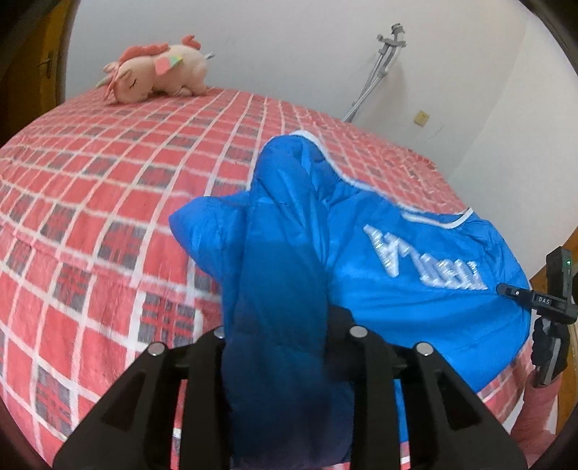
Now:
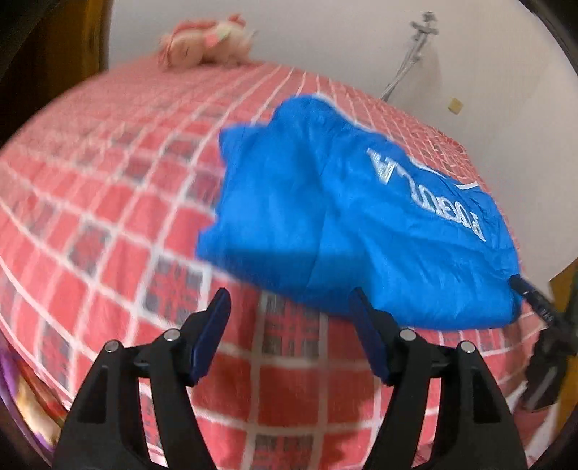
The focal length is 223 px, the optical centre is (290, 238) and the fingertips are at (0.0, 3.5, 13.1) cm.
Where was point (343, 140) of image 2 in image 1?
[342, 218]
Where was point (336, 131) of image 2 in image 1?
[330, 197]
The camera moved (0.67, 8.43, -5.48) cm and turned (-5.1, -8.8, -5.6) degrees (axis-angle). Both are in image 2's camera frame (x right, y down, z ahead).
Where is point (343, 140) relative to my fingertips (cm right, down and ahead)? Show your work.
In image 1: (342, 218)
Lens distortion: too large to triangulate
Depth by eye ≈ 22.1 cm
Right of the camera ≈ 5.7 cm
Down from the camera ≈ -10.6 cm
Offset = (right, down, depth) - fingertips = (5.7, -10.6, 22.1) - (0.0, 3.5, 13.1) = (5.7, -14.1, 9.0) cm
Between the fingers? no
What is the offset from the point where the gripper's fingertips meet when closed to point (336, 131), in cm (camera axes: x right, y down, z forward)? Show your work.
In image 1: (330, 197)
Lens distortion: too large to triangulate
Depth by eye ≈ 22.9 cm
Right of the camera ≈ 5.2 cm
Down from the camera ≈ -12.2 cm
Offset = (right, down, depth) - fingertips = (5.2, -12.2, 22.9) - (0.0, 3.5, 13.1) = (5.2, -15.7, 9.8) cm
Between the fingers? no
